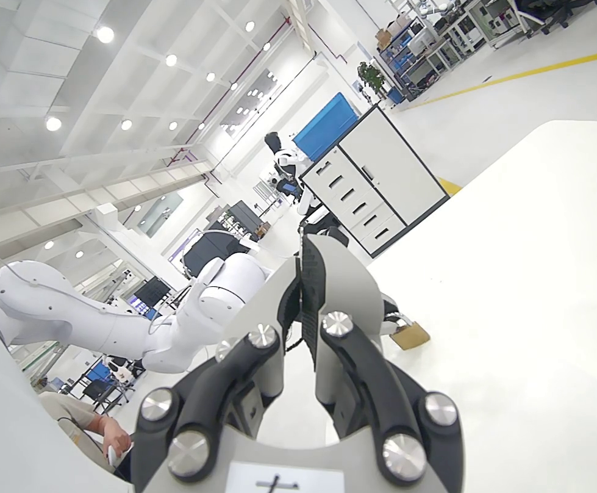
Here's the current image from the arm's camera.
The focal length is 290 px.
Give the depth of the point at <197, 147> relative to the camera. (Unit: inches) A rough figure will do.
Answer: 234 inches.
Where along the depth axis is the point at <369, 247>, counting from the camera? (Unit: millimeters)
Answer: 2258 millimeters.
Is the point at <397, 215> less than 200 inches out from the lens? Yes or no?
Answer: Yes.
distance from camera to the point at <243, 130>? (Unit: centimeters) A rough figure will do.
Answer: 574 centimeters.
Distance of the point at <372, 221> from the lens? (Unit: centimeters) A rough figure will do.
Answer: 219 centimeters.
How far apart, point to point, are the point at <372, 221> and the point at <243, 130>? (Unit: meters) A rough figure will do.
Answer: 4.42 meters.
